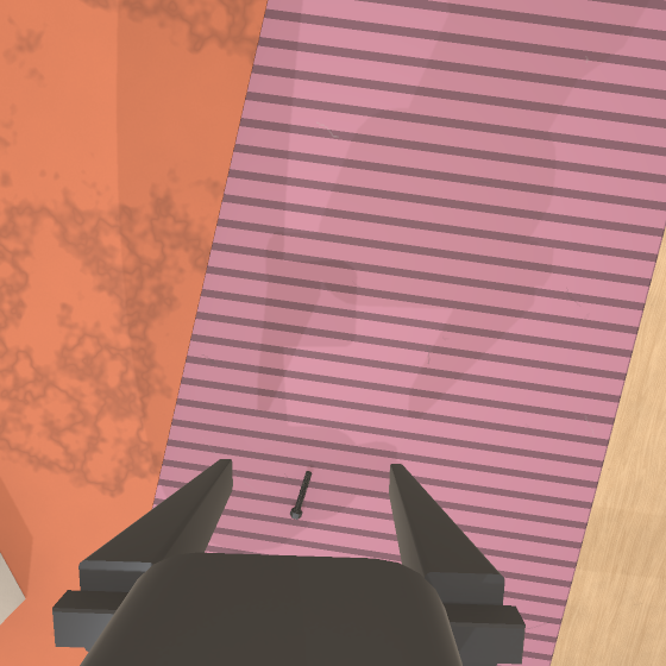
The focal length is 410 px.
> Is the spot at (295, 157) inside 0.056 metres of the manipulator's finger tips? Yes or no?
No.
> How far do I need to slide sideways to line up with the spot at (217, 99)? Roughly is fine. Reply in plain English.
I'd say 0.04 metres to the left.
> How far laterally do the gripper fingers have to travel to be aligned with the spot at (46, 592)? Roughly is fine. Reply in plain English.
Estimate: 0.13 metres to the left.
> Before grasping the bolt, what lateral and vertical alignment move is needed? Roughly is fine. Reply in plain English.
It needs 0.01 metres to the left and 0.03 metres down.
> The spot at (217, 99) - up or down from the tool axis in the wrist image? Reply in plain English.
Up, in the camera frame.
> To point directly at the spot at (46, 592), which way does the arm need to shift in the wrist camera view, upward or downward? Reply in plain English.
Down, in its own frame.
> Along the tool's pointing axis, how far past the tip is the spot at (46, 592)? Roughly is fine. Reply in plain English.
Something like 0.03 metres.
